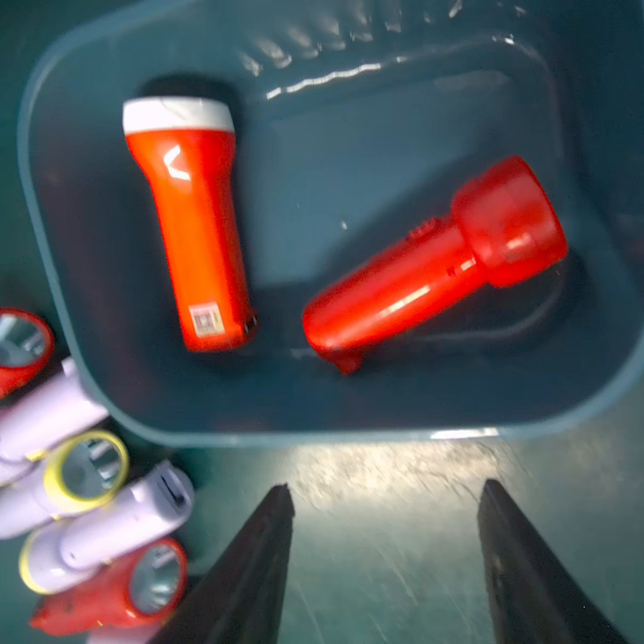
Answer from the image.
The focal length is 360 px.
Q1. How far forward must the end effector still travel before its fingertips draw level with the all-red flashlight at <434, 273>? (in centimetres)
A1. 8.7 centimetres

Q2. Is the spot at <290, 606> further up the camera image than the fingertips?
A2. no

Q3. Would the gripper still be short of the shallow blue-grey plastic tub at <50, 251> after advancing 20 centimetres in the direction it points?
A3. no

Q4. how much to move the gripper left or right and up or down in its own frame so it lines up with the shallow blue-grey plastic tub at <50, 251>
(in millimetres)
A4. 143 millimetres left; 39 millimetres up

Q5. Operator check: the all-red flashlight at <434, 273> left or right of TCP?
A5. right

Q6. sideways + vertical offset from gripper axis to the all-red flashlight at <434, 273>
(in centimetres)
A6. 2.6 centimetres right; 3.1 centimetres up

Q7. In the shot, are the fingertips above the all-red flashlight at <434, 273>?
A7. no

